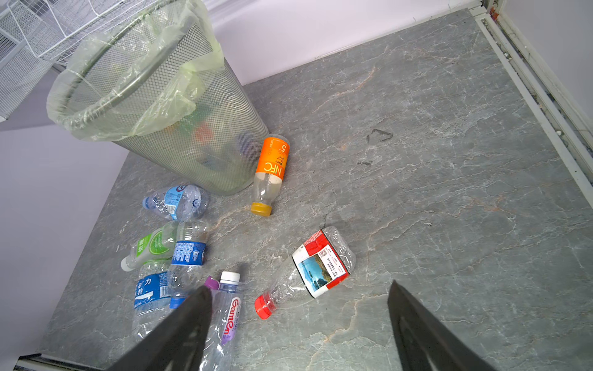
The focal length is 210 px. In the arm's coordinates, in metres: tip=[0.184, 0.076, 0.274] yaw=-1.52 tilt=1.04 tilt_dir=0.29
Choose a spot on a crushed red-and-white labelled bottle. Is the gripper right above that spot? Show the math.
Crushed red-and-white labelled bottle: pixel (323, 260)
Going straight down, the gripper lands at: (363, 304)
Offset right in the picture ≈ -0.047 m
Offset up in the picture ≈ 0.055 m
Picture right, in the arm's axes = (cos(yaw), sin(yaw)) = (cos(-1.52), sin(-1.52)) = (0.051, -0.999)
Picture up, in the arm's axes = (-sin(yaw), cos(yaw)) = (0.999, 0.051)
Move = offset right × picture right + offset up × picture up = -0.047 × (0.051, -0.999) + 0.055 × (0.999, 0.051) = (0.053, 0.050) m
Target = tip + move = (0.184, 0.076) + (0.053, 0.050) = (0.237, 0.126) m
Distance to move = √(0.053² + 0.050²) = 0.073 m
Lined up (within 0.02 m)? 0.073 ≥ 0.02, so no
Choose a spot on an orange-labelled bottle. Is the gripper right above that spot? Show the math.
Orange-labelled bottle: pixel (273, 164)
Going straight down, the gripper lands at: (363, 304)
Offset right in the picture ≈ -0.134 m
Offset up in the picture ≈ 0.231 m
Picture right, in the arm's axes = (cos(yaw), sin(yaw)) = (cos(-1.52), sin(-1.52)) = (0.051, -0.999)
Picture up, in the arm's axes = (-sin(yaw), cos(yaw)) = (0.999, 0.051)
Move = offset right × picture right + offset up × picture up = -0.134 × (0.051, -0.999) + 0.231 × (0.999, 0.051) = (0.224, 0.146) m
Target = tip + move = (0.184, 0.076) + (0.224, 0.146) = (0.408, 0.222) m
Distance to move = √(0.224² + 0.146²) = 0.267 m
Lined up (within 0.02 m)? 0.267 ≥ 0.02, so no
